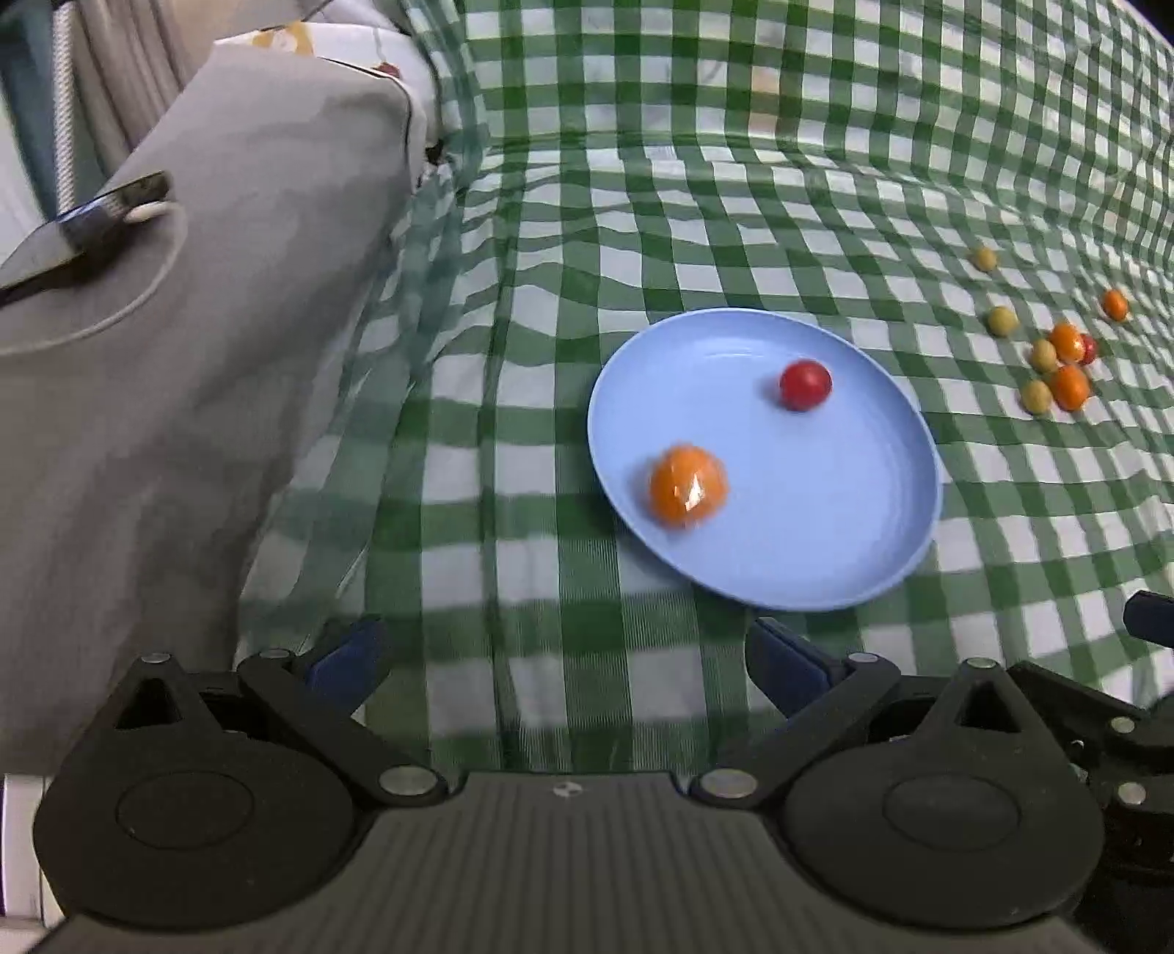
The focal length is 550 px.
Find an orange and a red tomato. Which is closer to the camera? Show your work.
Orange: at (687, 488), depth ≈ 24.3 cm
Red tomato: at (805, 385), depth ≈ 28.4 cm
Comparison: 24.3 < 28.4
Closer to the camera: orange
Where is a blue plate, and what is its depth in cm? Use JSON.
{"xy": [829, 514], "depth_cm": 26.1}
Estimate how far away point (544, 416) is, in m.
0.301
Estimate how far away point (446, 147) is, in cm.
45.3
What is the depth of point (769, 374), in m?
0.312
